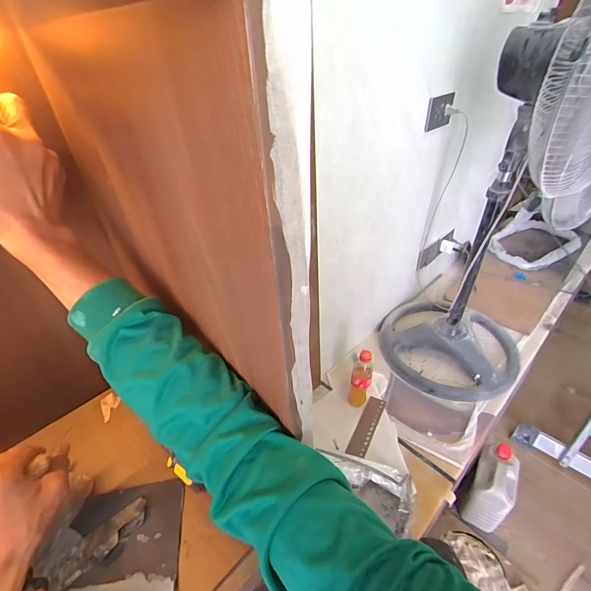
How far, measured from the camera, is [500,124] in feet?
4.01

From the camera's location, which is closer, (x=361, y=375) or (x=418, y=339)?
(x=361, y=375)

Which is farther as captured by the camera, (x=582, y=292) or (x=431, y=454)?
(x=582, y=292)

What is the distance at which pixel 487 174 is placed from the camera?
4.323ft

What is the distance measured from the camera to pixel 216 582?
13.44 inches

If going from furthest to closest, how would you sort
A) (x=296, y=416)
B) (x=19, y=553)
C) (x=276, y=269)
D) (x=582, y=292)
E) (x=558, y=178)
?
1. (x=582, y=292)
2. (x=558, y=178)
3. (x=19, y=553)
4. (x=296, y=416)
5. (x=276, y=269)

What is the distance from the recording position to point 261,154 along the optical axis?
0.15m

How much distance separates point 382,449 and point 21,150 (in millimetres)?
848

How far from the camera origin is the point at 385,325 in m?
1.13

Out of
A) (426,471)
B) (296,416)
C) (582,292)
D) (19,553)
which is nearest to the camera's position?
(296,416)

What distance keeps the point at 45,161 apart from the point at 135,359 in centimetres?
19.5

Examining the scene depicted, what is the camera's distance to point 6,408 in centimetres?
43.2

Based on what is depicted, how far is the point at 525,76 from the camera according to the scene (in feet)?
2.07

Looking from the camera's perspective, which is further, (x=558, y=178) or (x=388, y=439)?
(x=388, y=439)

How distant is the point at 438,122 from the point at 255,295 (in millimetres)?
938

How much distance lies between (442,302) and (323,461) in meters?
1.11

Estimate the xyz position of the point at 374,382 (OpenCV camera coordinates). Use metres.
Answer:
(0.230, 0.253, 0.970)

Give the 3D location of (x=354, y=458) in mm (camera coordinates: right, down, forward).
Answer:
(136, 379, 774)

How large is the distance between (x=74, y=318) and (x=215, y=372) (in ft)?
0.42

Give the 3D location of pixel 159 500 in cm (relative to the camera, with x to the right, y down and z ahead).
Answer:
(-16.0, 24.2, 39.6)

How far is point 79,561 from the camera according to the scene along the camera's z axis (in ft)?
1.14

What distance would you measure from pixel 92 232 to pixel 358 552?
16.61 inches

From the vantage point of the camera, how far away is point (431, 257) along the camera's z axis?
125.8 cm
